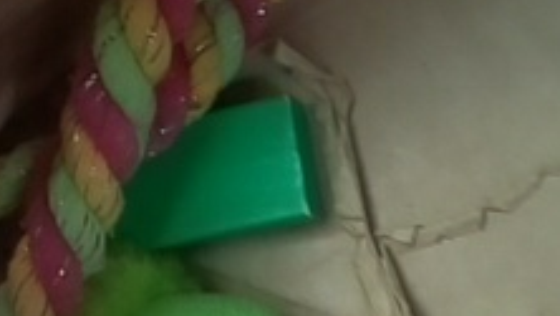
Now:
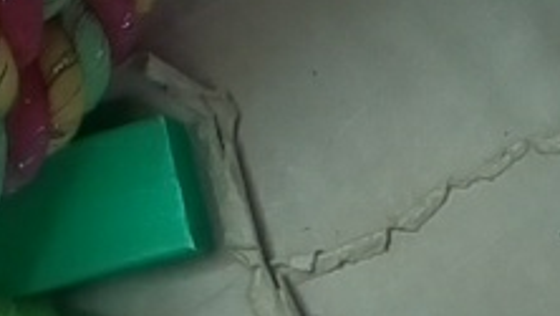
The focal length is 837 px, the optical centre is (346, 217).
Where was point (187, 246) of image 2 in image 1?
[303, 212]
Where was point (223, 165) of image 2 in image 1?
[337, 143]
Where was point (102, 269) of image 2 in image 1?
[226, 228]
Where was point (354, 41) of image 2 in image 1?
[461, 37]
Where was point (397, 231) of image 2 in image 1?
[492, 211]
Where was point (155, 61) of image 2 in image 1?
[282, 47]
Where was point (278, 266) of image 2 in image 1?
[382, 237]
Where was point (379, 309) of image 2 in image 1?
[471, 283]
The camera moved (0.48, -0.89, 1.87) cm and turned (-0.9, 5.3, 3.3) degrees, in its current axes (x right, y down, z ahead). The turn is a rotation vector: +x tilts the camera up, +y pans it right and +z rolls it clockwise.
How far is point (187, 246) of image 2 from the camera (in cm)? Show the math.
Match in image 1: (303, 212)
Lens distortion: small
With the camera's turn undone = (303, 212) rotated by (0.9, -5.3, -3.3) degrees = (224, 203)
Disparity in y = 203 - 246 = -43 px
Pixels from centre = 203 - 217 = -14 px
Depth = (focal length × move down - pixels from centre × move ahead) / disparity = (837 × (-0.89) - (-14) × 1.87) / (-43) = (-744.93 - (-26.18)) / (-43) = -718.75 / (-43) = 16.7 cm
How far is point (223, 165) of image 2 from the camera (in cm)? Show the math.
Match in image 1: (337, 143)
Lens distortion: small
With the camera's turn undone = (337, 143) rotated by (0.9, -5.3, -3.3) degrees = (255, 132)
Disparity in y = 132 - 165 = -33 px
Pixels from centre = 132 - 217 = -85 px
Depth = (focal length × move down - pixels from centre × move ahead) / disparity = (837 × (-0.89) - (-85) × 1.87) / (-33) = (-744.93 - (-158.95)) / (-33) = -585.98 / (-33) = 17.8 cm
